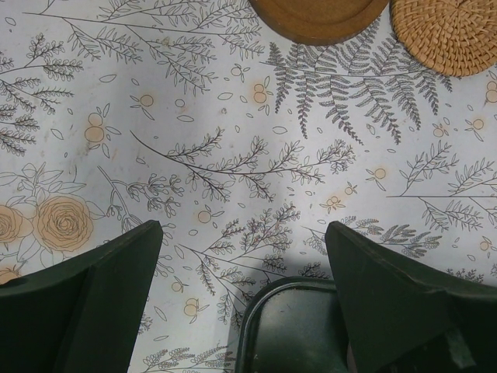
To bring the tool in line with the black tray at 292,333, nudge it right.
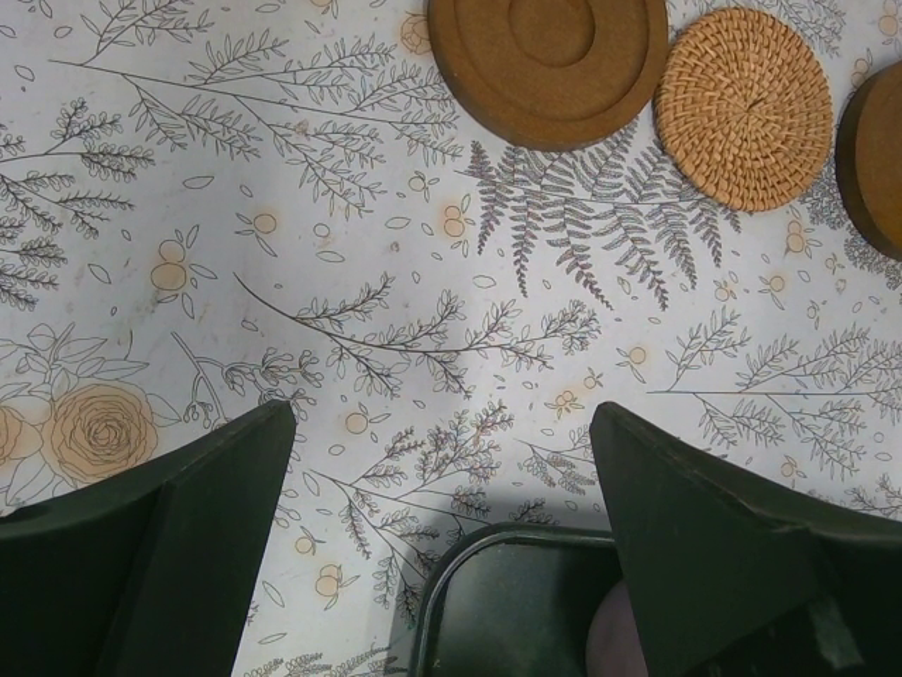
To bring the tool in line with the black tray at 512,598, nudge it right.
